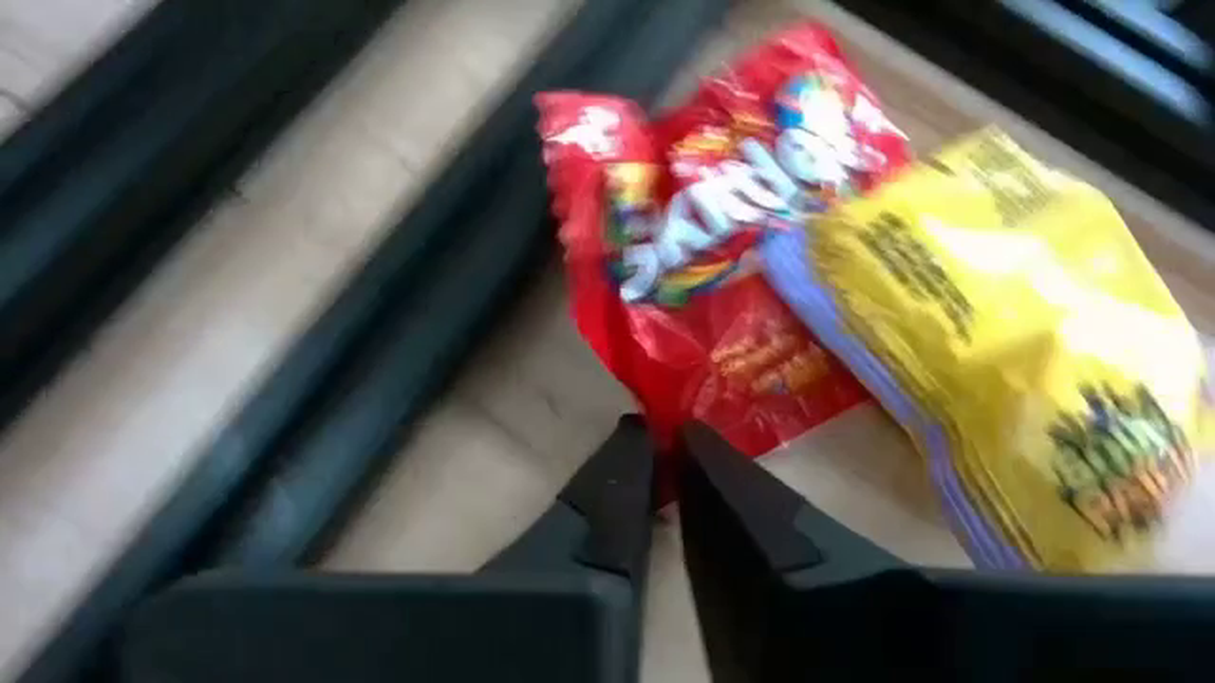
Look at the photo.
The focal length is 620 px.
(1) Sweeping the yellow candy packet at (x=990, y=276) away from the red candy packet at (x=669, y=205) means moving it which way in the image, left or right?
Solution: Right
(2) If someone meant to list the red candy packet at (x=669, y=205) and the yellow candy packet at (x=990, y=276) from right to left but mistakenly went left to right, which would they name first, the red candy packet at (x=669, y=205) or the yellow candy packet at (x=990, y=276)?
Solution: The red candy packet
